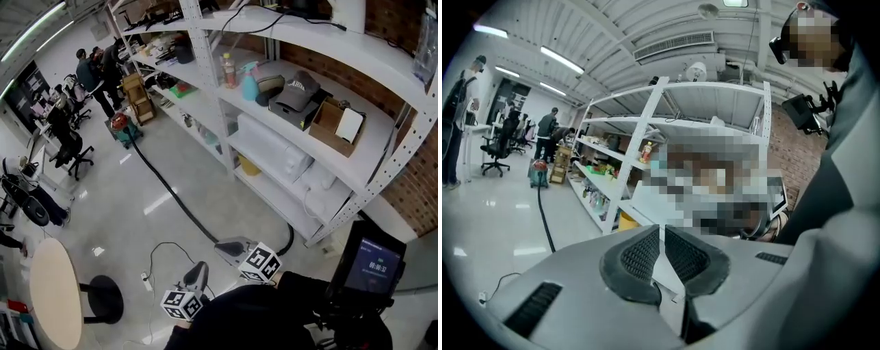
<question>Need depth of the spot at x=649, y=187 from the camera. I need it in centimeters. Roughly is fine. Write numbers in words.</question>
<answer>Eighty-four centimetres</answer>
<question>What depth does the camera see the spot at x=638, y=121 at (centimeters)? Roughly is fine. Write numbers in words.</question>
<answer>Ninety-four centimetres</answer>
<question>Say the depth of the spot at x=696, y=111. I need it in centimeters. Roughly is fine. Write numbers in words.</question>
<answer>One hundred thirteen centimetres</answer>
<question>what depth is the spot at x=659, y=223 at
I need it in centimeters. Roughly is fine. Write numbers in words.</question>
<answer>Seventy-five centimetres</answer>
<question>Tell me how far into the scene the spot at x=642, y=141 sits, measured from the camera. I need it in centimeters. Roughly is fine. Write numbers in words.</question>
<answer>One hundred seventy-eight centimetres</answer>
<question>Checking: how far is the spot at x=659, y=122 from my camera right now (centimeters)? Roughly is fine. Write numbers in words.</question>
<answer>Eighty-three centimetres</answer>
